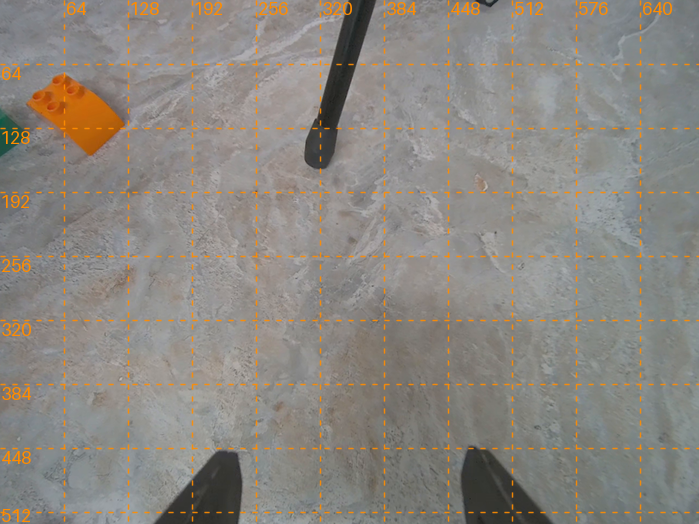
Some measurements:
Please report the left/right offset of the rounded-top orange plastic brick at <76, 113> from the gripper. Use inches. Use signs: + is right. -7.2
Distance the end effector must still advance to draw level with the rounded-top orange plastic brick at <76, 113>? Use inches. 7.6
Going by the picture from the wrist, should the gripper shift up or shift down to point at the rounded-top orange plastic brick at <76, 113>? up
